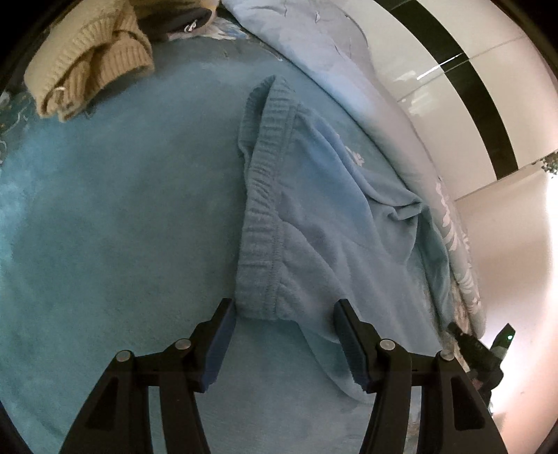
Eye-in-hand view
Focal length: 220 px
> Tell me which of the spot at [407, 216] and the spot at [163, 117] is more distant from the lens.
spot at [407, 216]
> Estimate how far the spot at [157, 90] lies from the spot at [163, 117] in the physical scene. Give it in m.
0.043
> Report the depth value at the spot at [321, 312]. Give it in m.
0.123
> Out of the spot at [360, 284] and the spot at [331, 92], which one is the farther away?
spot at [331, 92]
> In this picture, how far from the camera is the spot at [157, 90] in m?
0.136
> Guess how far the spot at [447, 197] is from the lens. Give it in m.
0.728
